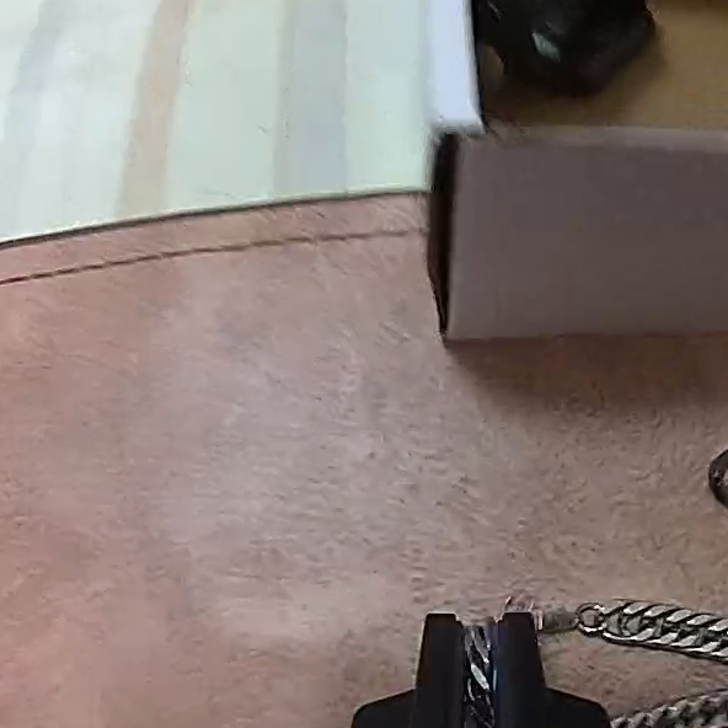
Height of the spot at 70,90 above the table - 0.000 m.
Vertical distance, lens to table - 0.146 m.
